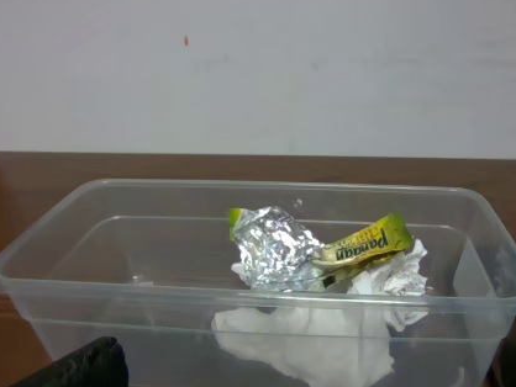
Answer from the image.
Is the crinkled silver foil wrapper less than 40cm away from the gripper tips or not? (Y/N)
Y
